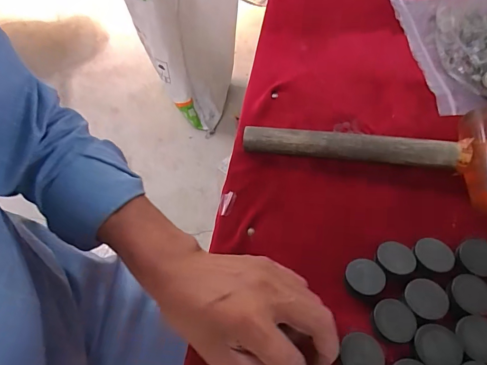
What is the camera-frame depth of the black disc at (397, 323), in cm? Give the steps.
Edges: (395, 299), (395, 342)
True size across the view ≈ 3.4 cm
Size in pixels = 342 - 299 = 43 px
Focal length ≈ 370 px
Depth = focal length * true size / size in pixels = 370 * 3.4 / 43 = 29.3 cm
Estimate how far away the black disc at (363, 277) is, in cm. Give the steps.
Edges: (345, 277), (386, 277)
True size across the view ≈ 3.4 cm
Size in pixels = 386 - 345 = 41 px
Depth = focal length * true size / size in pixels = 370 * 3.4 / 41 = 30.7 cm
